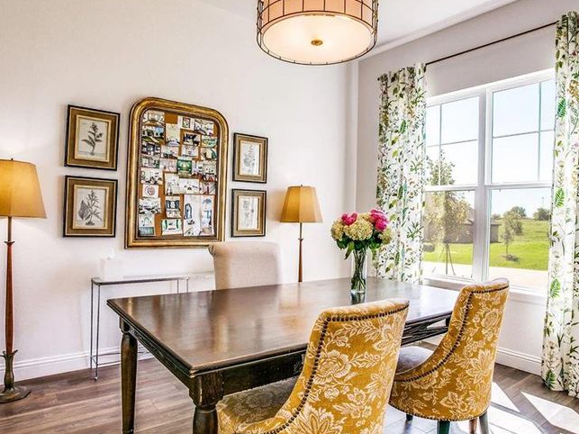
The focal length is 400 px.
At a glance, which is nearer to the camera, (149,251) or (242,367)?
(242,367)

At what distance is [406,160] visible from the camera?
3.99m

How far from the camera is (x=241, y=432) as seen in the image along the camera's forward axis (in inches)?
51.4

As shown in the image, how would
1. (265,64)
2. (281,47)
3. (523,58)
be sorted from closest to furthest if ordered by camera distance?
1. (281,47)
2. (523,58)
3. (265,64)

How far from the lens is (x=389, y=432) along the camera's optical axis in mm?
2222

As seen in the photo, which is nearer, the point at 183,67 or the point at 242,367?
the point at 242,367

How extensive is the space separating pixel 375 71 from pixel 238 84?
1.66 metres

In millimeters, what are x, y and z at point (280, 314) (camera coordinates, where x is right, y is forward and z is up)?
(-40, 1799, -441)

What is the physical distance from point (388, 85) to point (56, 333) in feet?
12.4

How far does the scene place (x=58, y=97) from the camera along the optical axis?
2.95m

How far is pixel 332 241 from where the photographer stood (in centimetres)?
461

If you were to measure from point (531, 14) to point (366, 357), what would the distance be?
3.39 metres

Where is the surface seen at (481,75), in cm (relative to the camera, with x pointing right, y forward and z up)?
(170, 356, 126)

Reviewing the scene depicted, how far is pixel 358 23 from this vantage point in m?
1.78

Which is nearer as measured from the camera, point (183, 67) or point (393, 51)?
point (183, 67)

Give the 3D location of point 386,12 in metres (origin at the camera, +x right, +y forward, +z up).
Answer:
(0.88, 3.63, 1.85)

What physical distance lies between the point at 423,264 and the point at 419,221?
1.48 ft

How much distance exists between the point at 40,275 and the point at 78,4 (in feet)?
6.67

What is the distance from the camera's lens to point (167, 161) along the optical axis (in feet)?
11.0

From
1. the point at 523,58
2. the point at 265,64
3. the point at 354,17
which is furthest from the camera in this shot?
the point at 265,64

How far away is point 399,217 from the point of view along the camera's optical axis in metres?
4.03

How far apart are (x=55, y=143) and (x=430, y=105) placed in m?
3.41

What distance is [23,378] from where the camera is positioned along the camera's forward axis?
2.81m
